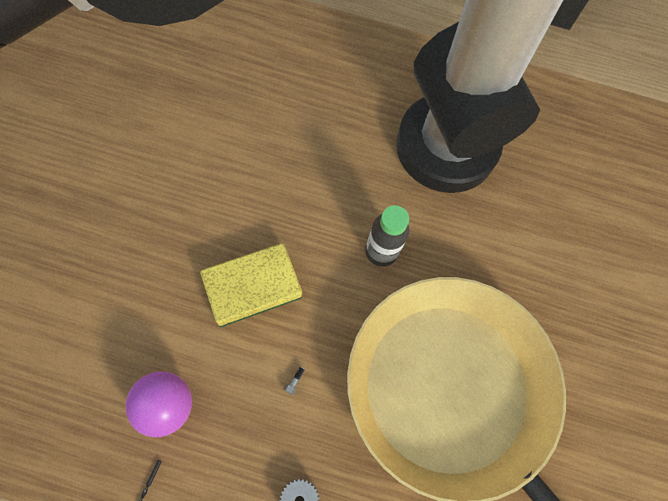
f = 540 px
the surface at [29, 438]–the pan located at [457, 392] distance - 47.3 cm
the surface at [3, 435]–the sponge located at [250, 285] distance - 30.7 cm
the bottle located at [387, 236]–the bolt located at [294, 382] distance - 19.4 cm
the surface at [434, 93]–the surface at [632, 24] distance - 153.4 cm
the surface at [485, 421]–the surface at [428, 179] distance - 30.0 cm
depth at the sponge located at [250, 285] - 63.4 cm
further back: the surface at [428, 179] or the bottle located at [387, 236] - the surface at [428, 179]
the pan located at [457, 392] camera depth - 62.7 cm
